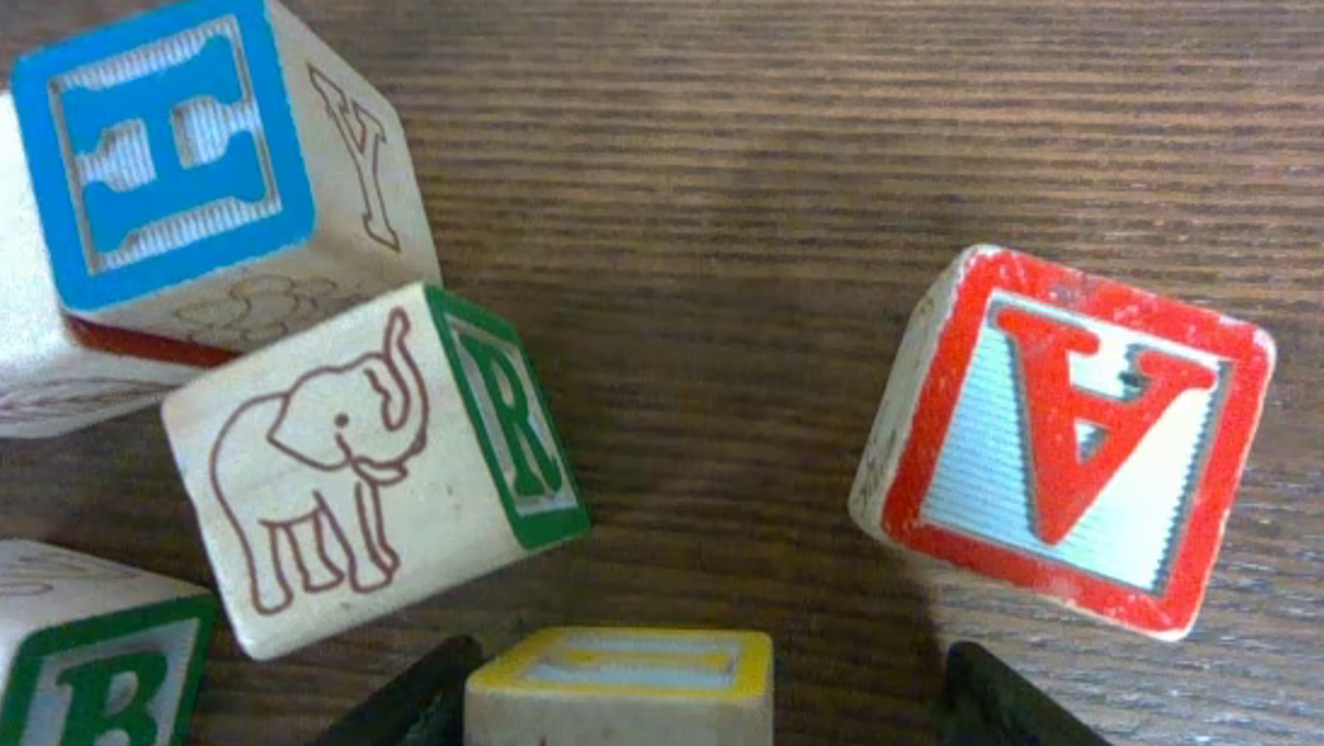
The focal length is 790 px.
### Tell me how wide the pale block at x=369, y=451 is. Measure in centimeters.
About 4.1 cm

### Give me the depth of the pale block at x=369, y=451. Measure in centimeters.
About 8.3 cm

